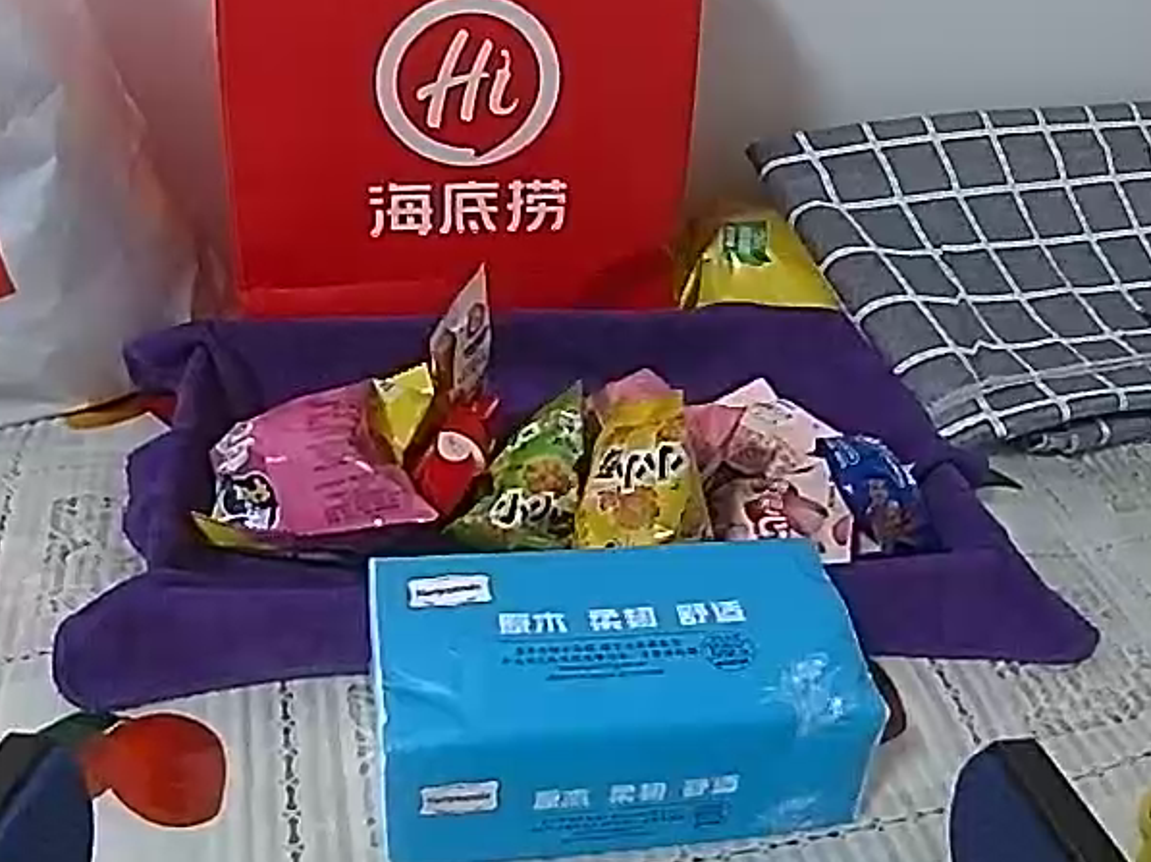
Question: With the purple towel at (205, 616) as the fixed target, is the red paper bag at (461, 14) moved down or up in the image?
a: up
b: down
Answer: b

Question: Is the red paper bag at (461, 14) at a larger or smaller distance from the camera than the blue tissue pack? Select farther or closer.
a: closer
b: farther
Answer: b

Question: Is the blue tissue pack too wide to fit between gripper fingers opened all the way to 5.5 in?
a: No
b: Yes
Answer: a

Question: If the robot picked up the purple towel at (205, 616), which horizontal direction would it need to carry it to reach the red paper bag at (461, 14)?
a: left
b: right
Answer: b

